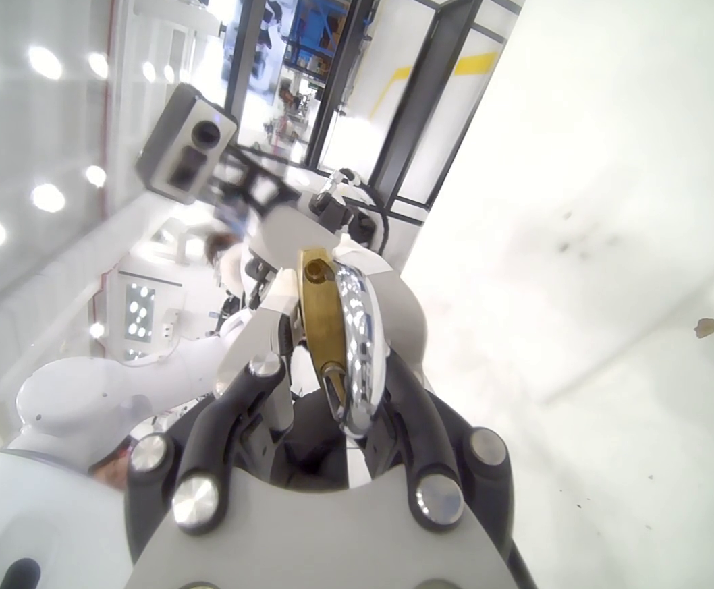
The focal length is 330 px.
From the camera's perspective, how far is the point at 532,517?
0.977 feet

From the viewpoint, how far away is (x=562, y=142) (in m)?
0.350

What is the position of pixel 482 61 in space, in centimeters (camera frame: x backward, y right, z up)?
(-143.4, 57.5, 105.9)

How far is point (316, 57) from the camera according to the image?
3119mm

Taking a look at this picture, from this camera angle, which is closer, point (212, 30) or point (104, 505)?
point (104, 505)

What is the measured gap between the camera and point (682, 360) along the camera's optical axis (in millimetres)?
222

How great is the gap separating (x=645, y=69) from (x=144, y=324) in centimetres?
620.1

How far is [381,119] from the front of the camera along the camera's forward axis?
8.312ft

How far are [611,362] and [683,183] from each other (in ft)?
0.477

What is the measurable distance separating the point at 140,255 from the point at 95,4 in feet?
10.862

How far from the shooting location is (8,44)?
236.4 centimetres

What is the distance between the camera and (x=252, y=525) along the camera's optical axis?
0.057 metres

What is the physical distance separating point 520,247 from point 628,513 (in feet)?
0.839

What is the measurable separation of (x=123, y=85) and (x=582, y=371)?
5699 mm

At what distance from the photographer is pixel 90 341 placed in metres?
4.630

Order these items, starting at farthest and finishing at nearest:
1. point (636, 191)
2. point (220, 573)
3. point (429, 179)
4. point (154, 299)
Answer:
1. point (154, 299)
2. point (429, 179)
3. point (636, 191)
4. point (220, 573)

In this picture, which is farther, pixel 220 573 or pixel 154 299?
pixel 154 299

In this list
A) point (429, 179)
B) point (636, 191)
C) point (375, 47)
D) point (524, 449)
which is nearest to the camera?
point (636, 191)

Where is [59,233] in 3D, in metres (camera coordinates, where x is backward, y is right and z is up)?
(-3.660, -3.745, 0.757)

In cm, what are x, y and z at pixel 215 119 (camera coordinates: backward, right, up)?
(-18.8, -8.7, 10.8)

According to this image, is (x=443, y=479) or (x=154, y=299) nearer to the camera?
(x=443, y=479)

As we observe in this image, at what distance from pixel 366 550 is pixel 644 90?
15.69 inches

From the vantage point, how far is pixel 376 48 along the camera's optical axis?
8.495 ft
